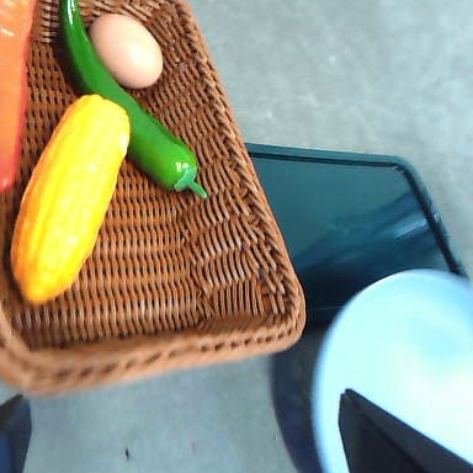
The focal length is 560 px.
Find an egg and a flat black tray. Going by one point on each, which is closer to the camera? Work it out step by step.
Egg: pixel (126, 48), depth ≈ 39.7 cm
Flat black tray: pixel (351, 223), depth ≈ 50.7 cm
Comparison: 39.7 < 50.7
Closer: egg
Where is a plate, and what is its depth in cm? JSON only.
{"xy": [425, 371], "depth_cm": 44.2}
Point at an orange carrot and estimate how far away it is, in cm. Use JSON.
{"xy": [1, 75], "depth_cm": 33.0}
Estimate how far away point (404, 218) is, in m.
0.55
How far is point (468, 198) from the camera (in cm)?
63.8
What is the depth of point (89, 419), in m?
0.32
